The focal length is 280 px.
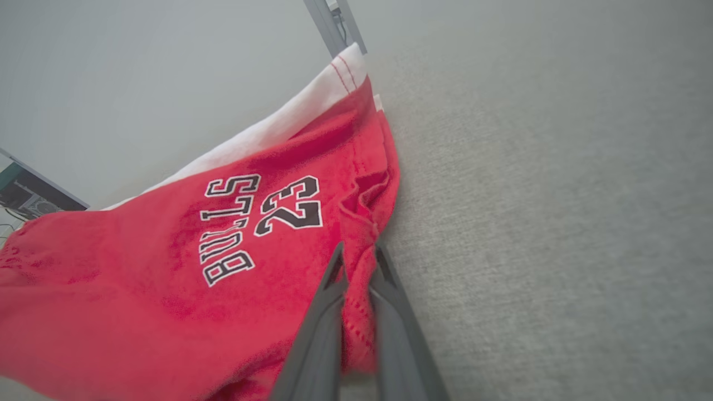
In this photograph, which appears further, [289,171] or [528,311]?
[289,171]

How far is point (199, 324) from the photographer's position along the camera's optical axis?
11.3cm

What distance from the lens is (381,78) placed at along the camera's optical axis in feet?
0.697

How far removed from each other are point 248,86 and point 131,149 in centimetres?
40.4

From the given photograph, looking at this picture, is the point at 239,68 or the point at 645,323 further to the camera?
the point at 239,68

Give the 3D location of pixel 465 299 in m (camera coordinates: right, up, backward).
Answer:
(0.034, -0.024, -0.086)

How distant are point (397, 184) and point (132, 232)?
15.4cm

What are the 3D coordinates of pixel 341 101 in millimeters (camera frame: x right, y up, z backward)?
(-7, 63, -144)

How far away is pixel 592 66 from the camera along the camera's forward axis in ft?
0.393

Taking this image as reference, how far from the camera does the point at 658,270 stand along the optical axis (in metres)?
0.068

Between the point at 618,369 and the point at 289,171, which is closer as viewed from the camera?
the point at 618,369

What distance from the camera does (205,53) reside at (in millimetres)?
555

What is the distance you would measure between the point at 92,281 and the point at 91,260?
0.055 ft

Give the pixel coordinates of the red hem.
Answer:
(360, 262)

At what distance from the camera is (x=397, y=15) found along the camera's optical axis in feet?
1.651

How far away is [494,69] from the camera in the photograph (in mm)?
150

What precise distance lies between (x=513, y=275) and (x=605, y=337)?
25 mm

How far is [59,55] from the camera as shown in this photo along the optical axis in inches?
21.75
